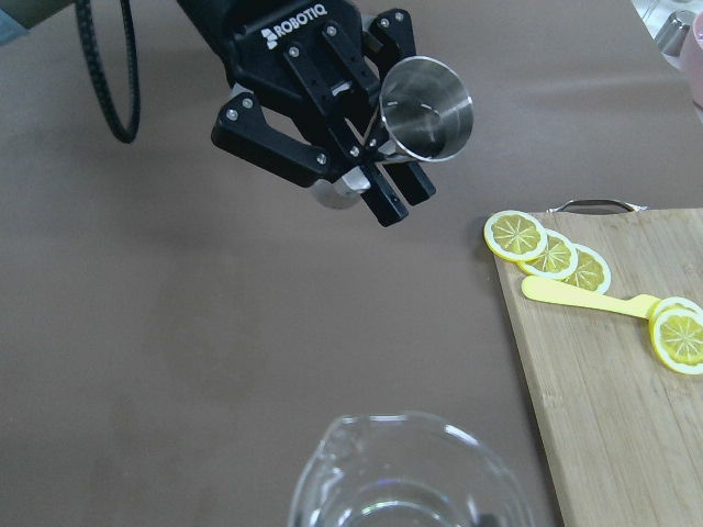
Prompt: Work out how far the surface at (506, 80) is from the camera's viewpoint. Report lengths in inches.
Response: 24.7 inches or so.

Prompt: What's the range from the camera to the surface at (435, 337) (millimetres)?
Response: That's 443 millimetres.

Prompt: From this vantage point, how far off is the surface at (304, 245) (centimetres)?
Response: The surface at (304, 245) sits about 48.0 centimetres away.

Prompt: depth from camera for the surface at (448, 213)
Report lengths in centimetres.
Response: Looks like 51.5 centimetres.

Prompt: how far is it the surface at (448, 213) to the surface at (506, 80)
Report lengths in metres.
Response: Estimated: 0.229 metres.

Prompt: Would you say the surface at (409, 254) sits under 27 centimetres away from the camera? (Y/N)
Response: N

